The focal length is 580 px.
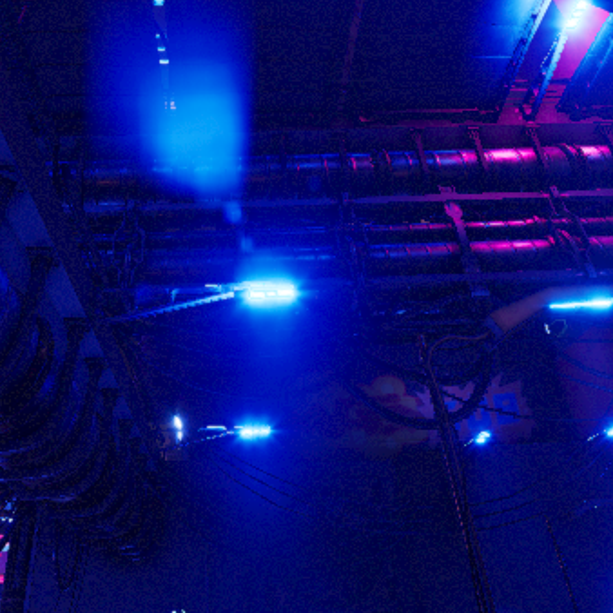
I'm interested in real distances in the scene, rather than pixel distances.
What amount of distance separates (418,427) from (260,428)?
531 cm

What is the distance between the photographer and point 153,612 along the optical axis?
19.5 m

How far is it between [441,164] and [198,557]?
1494 cm

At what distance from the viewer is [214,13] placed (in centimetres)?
1165

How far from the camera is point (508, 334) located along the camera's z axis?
5597 millimetres

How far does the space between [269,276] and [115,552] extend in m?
10.6

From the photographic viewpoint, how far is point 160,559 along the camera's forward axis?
20193 millimetres

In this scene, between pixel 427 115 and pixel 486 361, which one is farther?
pixel 427 115

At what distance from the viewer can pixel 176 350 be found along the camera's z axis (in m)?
28.3

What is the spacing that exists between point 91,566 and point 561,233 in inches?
691

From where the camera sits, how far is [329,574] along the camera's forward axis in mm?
19647

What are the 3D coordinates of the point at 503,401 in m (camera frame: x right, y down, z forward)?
(8.23, 3.82, 26.90)

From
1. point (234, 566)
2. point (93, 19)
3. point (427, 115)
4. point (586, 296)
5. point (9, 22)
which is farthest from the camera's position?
point (234, 566)

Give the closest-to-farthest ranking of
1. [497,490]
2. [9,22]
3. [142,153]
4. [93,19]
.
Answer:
[9,22] < [93,19] < [142,153] < [497,490]

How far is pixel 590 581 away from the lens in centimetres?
2171

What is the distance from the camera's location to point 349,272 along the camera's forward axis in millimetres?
12876

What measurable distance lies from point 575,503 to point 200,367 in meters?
14.9

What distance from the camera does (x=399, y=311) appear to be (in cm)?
2777

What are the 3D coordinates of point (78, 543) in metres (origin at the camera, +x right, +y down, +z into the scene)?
(-6.29, 6.31, 16.16)

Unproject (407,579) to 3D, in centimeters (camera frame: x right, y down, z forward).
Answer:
(330, 929, 2232)

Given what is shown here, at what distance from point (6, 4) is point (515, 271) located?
11.5 m

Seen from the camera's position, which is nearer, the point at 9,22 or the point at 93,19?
the point at 9,22

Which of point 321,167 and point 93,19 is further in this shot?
point 321,167
